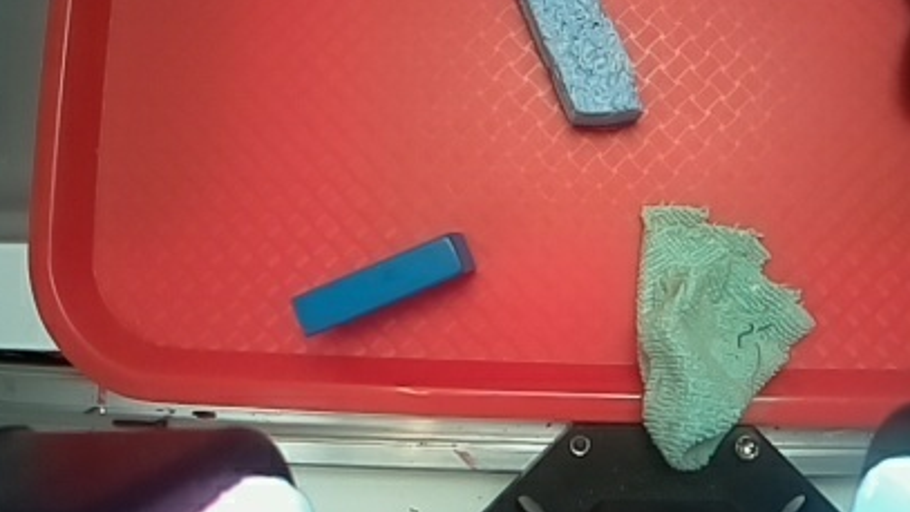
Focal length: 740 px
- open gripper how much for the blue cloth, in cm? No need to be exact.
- 6 centimetres
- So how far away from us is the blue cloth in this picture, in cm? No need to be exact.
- 27 centimetres
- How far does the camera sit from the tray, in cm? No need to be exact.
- 28 centimetres
